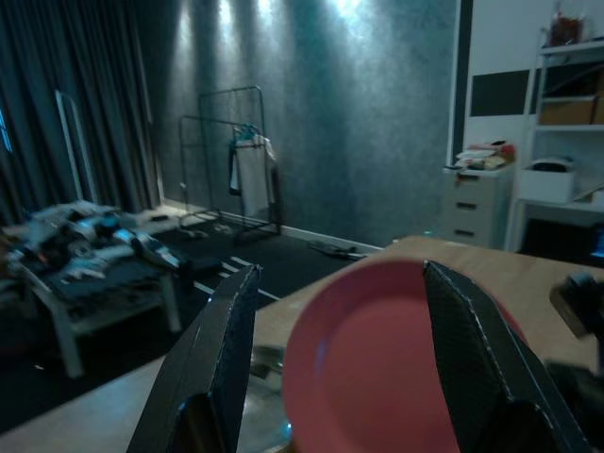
[INFO] foreground pick, the point at (79, 259) vs the point at (247, 319): The point at (247, 319).
[INFO] foreground pick, the point at (453, 326) vs the point at (172, 427): The point at (172, 427).
[INFO] distance from camera to the point at (523, 427): 6.7cm.
[INFO] the point at (189, 411) distance to camera: 6.6cm.
[INFO] camera-to-point at (468, 437) distance: 7.8cm.
[INFO] line length the point at (172, 427) to the point at (247, 319): 3.1cm.
